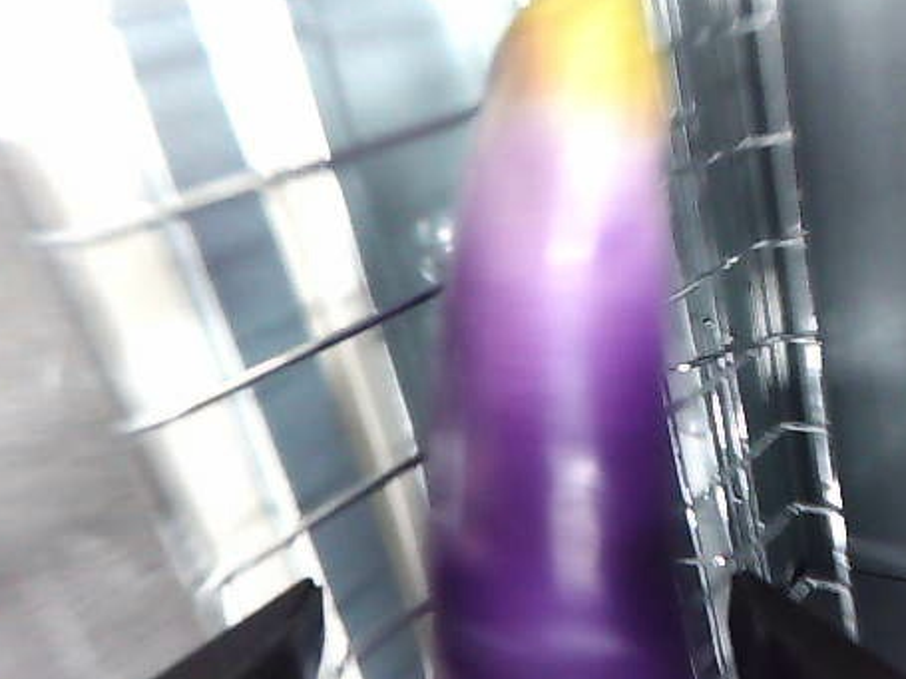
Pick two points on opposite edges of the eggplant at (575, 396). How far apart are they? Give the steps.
True size ≈ 2.7 cm
Opposite edges: (440, 406), (661, 391)
Size in pixels = √((661 - 440)² + (406 - 391)²) = 222 px
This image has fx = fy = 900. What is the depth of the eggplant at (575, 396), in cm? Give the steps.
Distance from the camera = focal length · true size / size in pixels = 900 · 2.7 / 222 = 10.9 cm
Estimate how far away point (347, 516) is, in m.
0.214
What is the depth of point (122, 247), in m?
0.174
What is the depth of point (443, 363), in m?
0.111
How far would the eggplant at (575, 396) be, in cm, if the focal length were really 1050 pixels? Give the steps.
Distance from the camera = focal length · true size / size in pixels = 1050 · 2.7 / 222 = 12.8 cm
